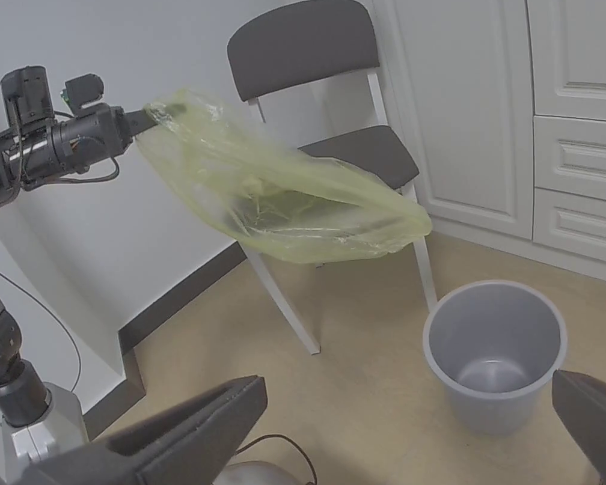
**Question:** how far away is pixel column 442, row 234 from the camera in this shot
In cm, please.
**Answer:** Around 100.2 centimeters.

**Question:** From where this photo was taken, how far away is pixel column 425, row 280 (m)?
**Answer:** Close to 0.665 meters.

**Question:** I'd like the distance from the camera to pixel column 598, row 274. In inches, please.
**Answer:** 22.4 inches.

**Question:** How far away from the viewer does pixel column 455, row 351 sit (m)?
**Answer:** Close to 0.553 meters.

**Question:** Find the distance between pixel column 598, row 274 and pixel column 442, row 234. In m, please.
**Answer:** About 0.528 meters apart.

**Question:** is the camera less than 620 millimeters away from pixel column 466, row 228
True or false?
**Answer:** False.

